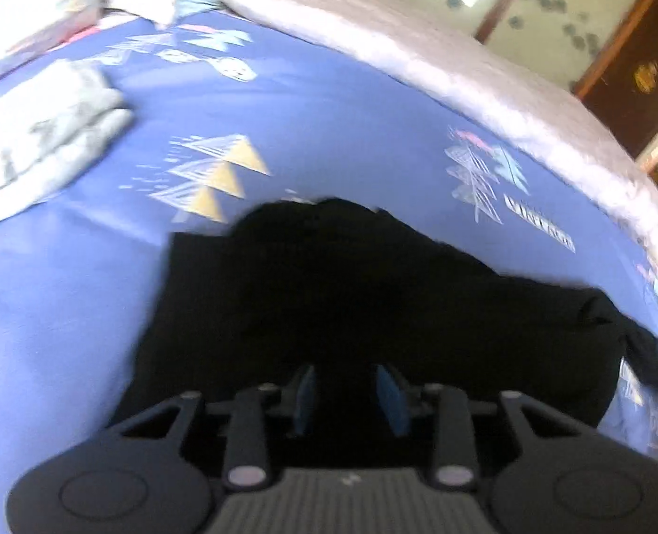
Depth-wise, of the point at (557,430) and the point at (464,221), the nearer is the point at (557,430).
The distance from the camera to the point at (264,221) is 10.0 inches.
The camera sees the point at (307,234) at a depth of 9.8 inches.
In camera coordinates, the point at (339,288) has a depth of 9.0 inches.
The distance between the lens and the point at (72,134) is 8.9 inches.
